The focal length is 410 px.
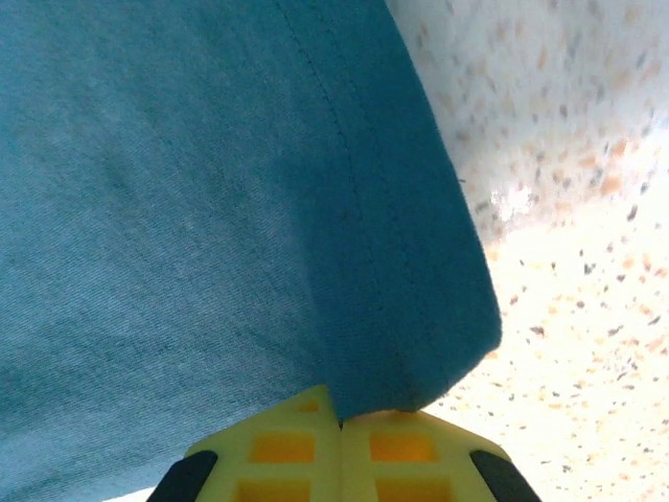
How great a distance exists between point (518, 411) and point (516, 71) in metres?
0.105

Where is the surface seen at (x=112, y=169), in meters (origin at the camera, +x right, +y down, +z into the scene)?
(-0.057, -0.022, 0.104)

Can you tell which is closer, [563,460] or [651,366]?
[651,366]

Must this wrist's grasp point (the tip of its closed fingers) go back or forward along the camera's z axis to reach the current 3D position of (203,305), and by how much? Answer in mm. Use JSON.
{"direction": "forward", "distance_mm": 22}

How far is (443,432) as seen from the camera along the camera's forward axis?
6.8 cm

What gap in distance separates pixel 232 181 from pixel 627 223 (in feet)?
0.324

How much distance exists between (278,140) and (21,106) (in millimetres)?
63

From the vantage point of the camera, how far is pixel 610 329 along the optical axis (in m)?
0.116

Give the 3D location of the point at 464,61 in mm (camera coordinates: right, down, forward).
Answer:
(27, -41, 87)

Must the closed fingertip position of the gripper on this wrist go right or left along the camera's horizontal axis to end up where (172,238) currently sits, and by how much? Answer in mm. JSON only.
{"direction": "left", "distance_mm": 45}

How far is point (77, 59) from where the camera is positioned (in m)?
0.093

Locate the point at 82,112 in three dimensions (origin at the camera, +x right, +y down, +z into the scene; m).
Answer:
(-0.062, -0.035, 0.098)

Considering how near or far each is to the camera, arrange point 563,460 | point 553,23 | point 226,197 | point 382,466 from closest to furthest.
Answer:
point 382,466, point 553,23, point 226,197, point 563,460

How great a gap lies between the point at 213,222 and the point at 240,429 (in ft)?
0.181

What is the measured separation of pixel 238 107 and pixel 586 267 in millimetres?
97

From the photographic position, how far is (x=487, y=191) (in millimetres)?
100

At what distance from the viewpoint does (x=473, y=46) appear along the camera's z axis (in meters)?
0.085

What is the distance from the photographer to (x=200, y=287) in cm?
11.3

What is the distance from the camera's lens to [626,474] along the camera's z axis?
5.69 inches

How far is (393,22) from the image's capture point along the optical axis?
0.273 feet

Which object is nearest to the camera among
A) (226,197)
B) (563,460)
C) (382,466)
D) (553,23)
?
(382,466)

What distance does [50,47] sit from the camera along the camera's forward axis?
92mm

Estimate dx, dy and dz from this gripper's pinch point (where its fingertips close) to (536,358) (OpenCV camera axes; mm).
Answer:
(60, -3, 30)

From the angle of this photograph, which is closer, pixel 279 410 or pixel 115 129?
pixel 279 410

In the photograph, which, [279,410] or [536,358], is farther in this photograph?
[536,358]

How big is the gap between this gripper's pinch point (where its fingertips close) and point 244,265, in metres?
0.044
